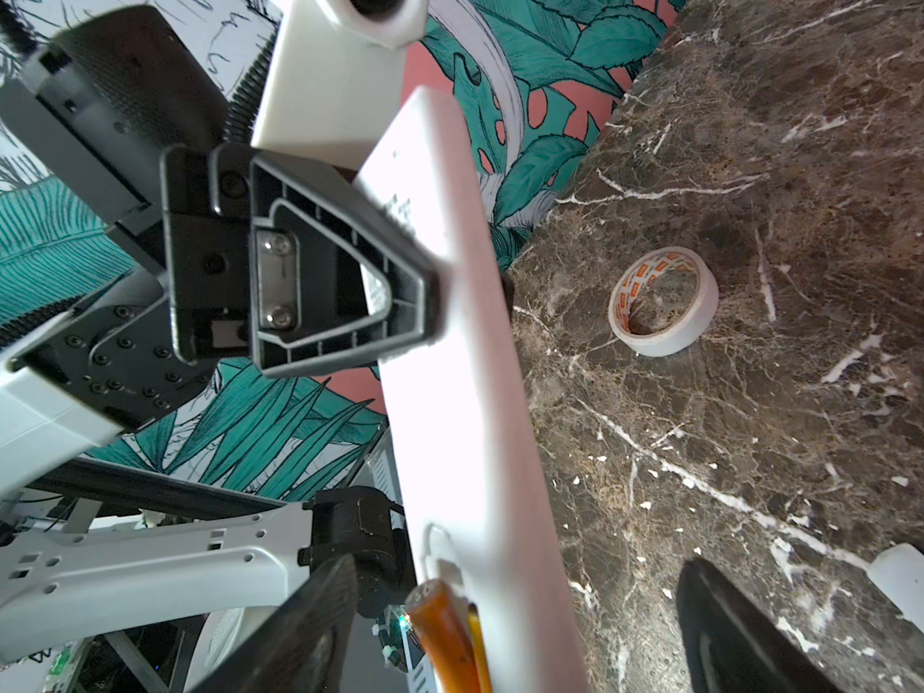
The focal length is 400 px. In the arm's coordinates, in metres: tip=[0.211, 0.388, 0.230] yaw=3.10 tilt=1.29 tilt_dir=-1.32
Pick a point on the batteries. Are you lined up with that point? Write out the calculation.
Batteries: pixel (444, 634)
Going straight down, the gripper lands at: (508, 579)
Offset right in the picture ≈ -0.019 m
Offset up in the picture ≈ -0.010 m
Picture right, in the arm's axes = (cos(yaw), sin(yaw)) = (cos(3.10), sin(3.10)) = (-0.999, 0.042)
Picture up, in the arm's axes = (-sin(yaw), cos(yaw)) = (-0.042, -0.999)
Move = offset right × picture right + offset up × picture up = -0.019 × (-0.999, 0.042) + (-0.010) × (-0.042, -0.999) = (0.019, 0.009) m
Goal = tip + move = (0.211, 0.388) + (0.019, 0.009) = (0.230, 0.397) m
Length of the move = √(0.019² + 0.009²) = 0.021 m
Lined up (within 0.02 m)? 0.021 ≥ 0.02, so no
